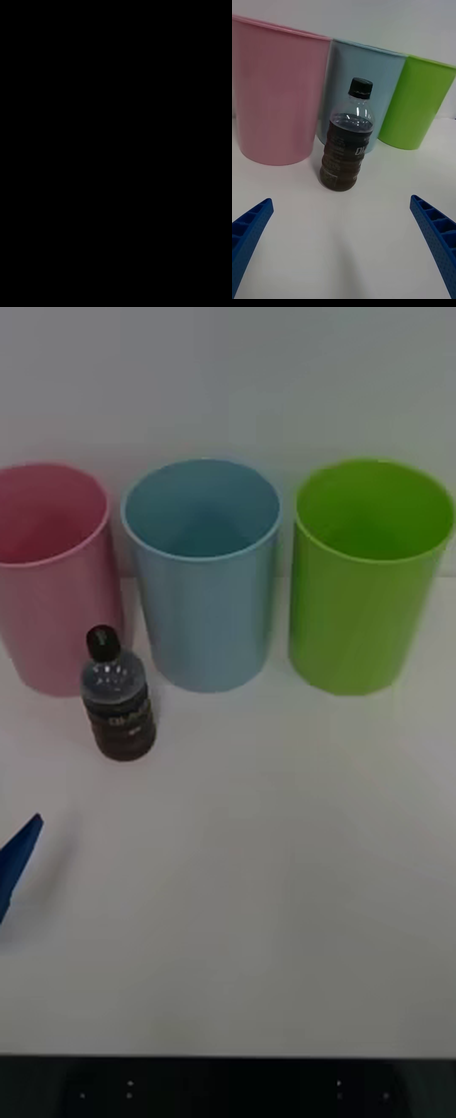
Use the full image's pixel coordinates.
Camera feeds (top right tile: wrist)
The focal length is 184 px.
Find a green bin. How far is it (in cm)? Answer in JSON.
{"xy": [419, 110], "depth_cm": 44.7}
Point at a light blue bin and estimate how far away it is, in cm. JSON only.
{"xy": [383, 72], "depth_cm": 33.5}
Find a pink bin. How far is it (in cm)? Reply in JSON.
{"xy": [276, 94], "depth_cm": 27.3}
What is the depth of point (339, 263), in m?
0.21
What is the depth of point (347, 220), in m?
0.27
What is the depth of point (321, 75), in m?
0.31
